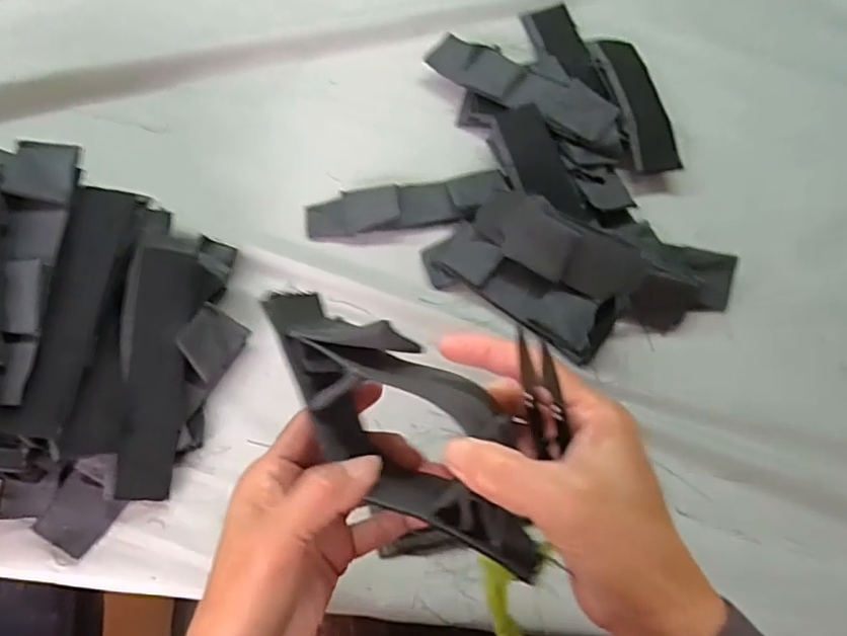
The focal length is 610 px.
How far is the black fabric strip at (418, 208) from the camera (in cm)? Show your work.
Endpoints: (305, 213), (505, 185)
True size ≈ 18.2 cm
Apparent size = √((505 - 305)² + (213 - 185)²) = 202 px
Depth = focal length · true size / apparent size = 610 · 18.2 / 202 = 55.0 cm
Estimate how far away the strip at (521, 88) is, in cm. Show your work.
Endpoints: (434, 45), (622, 135)
True size ≈ 19.7 cm
Apparent size = √((622 - 434)² + (135 - 45)²) = 208 px
Depth = focal length · true size / apparent size = 610 · 19.7 / 208 = 57.8 cm
